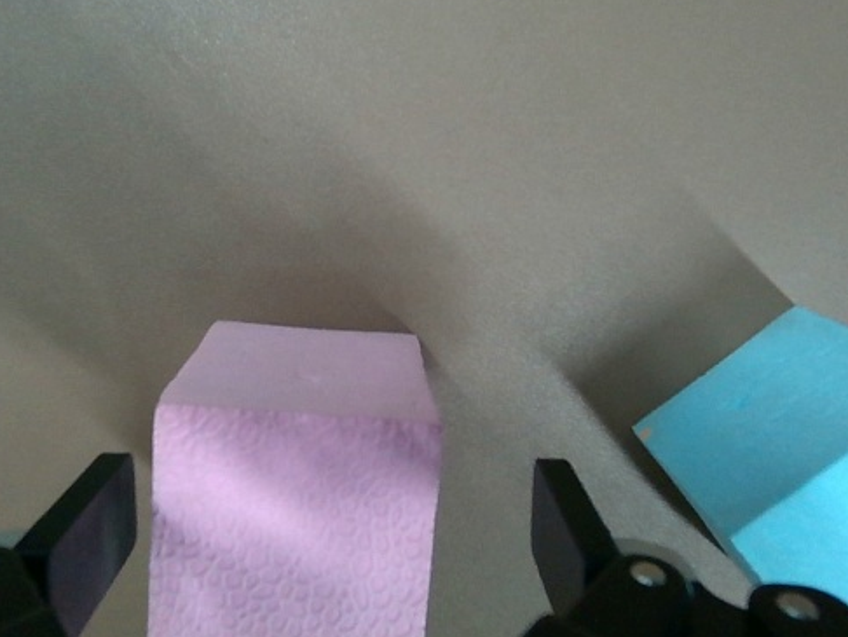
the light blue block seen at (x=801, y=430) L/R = right
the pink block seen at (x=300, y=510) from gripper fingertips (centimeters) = 3.0
